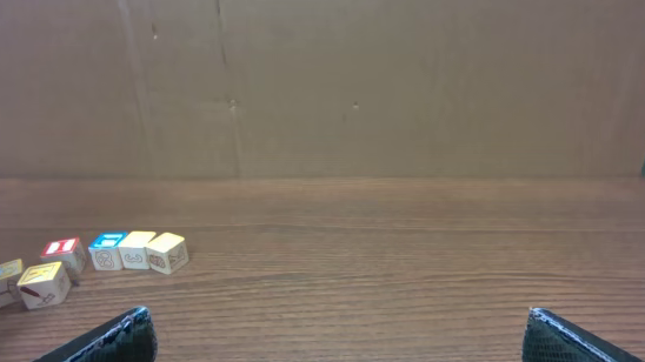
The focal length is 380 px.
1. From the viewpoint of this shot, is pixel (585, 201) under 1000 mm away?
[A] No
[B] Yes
B
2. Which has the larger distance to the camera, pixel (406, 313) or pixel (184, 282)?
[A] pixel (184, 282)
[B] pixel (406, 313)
A
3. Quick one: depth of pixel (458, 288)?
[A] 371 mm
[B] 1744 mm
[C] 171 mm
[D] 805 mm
A
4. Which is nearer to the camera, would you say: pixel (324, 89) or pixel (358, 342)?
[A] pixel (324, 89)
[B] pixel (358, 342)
B
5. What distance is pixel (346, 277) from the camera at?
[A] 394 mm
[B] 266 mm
A
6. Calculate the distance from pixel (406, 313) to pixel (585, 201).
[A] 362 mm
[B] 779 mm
A
